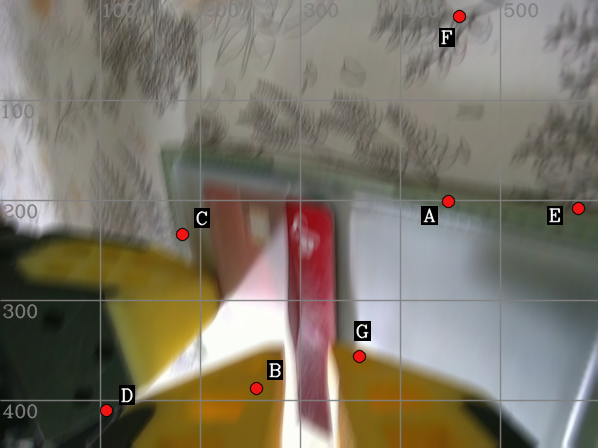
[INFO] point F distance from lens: 69 mm
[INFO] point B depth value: 69 mm
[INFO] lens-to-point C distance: 160 mm
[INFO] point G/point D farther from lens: point D
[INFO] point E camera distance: 66 mm
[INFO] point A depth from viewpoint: 80 mm
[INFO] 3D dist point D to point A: 122 mm
